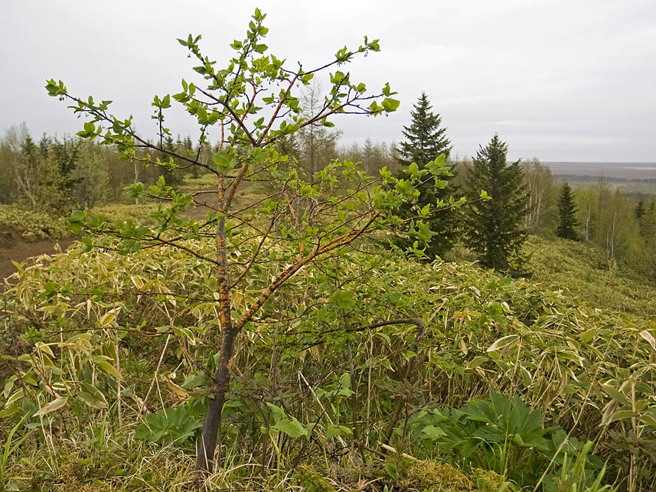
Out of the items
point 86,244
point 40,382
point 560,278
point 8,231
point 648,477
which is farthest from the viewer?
point 560,278

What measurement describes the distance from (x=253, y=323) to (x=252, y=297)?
2.06 ft

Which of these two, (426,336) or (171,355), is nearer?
(426,336)

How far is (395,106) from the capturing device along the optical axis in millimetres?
1220

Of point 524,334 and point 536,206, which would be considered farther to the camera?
point 536,206

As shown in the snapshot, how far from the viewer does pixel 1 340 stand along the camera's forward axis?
2.81 meters

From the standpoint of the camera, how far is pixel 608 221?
1260 inches

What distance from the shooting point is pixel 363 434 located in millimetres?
1752

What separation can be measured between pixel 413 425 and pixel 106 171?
22.1 m

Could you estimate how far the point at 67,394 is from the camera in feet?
5.97

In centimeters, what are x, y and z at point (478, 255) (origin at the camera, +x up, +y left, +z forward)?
(-34, -552, 1457)

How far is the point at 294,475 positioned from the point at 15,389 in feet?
6.08

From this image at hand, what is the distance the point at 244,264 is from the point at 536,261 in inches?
879

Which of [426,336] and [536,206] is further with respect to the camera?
[536,206]

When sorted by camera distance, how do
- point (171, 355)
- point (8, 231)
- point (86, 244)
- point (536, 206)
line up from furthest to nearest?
point (536, 206) → point (8, 231) → point (171, 355) → point (86, 244)

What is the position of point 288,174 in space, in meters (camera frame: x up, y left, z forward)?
(0.26, 0.14, 1.45)

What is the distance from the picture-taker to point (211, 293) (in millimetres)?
2462

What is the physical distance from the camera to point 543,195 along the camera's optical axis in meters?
33.0

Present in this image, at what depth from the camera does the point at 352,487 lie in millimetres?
1298

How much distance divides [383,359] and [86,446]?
49.7 inches

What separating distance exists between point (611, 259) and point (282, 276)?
108 ft

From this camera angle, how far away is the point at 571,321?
247 centimetres

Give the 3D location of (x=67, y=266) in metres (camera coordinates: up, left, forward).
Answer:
(-0.18, 2.25, 3.45)
